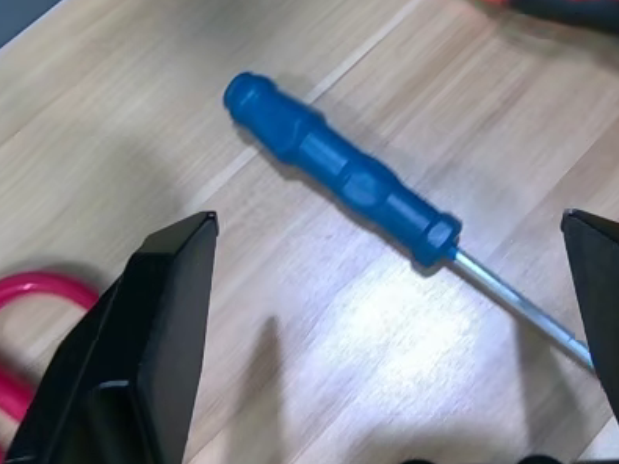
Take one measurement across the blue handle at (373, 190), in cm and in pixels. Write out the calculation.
Actual size ≈ 9.4 cm
Opposite edges: (229, 85), (454, 250)
Size in the image = √((454 - 229)² + (250 - 85)²) = 279 px
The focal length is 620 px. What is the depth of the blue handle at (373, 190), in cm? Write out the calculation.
Distance from the camera = focal length · actual size / size in the image = 620 · 9.4 / 279 = 20.9 cm
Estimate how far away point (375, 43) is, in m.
0.234
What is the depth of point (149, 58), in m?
0.231
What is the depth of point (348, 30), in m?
0.235
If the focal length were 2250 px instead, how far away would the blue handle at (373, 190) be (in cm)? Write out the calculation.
Distance from the camera = focal length · actual size / size in the image = 2250 · 9.4 / 279 = 75.8 cm
